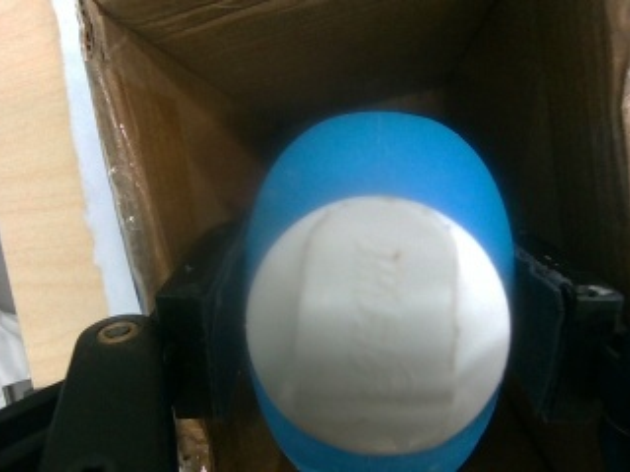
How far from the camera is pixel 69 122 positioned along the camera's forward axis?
0.916ft

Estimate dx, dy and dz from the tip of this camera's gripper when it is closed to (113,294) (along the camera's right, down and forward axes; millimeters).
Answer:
(-145, 31, 170)

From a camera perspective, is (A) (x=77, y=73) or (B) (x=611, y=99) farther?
(A) (x=77, y=73)

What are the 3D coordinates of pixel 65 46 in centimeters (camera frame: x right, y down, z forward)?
(-15.5, -11.8, 26.7)

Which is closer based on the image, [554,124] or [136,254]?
[136,254]

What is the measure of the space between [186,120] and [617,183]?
0.097 metres

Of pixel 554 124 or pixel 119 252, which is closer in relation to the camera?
pixel 554 124

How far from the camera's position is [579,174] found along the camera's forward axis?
3.61 inches

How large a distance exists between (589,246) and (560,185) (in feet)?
0.057

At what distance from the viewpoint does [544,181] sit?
93 mm

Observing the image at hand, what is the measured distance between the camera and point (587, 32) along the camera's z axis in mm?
80

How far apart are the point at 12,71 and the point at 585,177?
0.338m

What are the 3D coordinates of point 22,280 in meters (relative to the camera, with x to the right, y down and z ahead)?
(-0.202, 0.031, 0.298)

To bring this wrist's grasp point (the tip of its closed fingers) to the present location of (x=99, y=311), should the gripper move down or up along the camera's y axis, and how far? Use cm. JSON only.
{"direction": "down", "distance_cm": 4.3}

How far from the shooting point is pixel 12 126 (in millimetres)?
289

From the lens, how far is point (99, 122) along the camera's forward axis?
0.085 meters

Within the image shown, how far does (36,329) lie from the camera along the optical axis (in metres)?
0.299

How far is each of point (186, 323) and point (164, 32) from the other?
6.5 cm

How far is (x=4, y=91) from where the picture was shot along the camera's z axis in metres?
0.288

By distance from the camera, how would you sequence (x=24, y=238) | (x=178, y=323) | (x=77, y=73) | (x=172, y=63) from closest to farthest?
(x=178, y=323) → (x=172, y=63) → (x=77, y=73) → (x=24, y=238)

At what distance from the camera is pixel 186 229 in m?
0.089

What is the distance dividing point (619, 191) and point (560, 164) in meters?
0.024

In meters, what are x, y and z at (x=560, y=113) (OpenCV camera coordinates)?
(0.056, -0.028, 0.096)

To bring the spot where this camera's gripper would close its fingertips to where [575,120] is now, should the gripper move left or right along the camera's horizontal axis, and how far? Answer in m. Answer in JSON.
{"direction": "right", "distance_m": 0.043}

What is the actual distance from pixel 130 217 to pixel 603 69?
0.090 meters

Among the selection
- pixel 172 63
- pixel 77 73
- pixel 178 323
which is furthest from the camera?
pixel 77 73

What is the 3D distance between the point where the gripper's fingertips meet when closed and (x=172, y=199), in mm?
51
